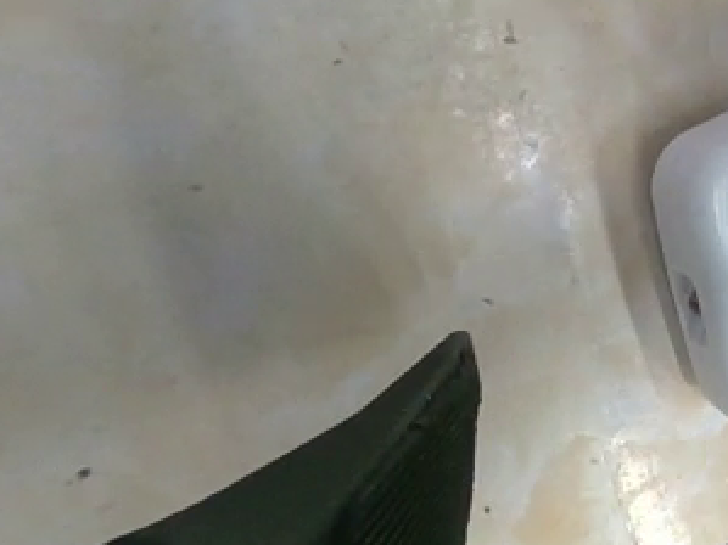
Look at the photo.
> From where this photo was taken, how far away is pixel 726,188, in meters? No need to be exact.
0.15 meters
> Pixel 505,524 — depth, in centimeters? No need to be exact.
18 centimeters
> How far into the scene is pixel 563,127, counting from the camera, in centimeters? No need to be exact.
16 centimeters
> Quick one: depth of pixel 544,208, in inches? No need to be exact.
6 inches
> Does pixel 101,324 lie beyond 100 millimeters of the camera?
yes
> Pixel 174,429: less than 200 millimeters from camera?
yes
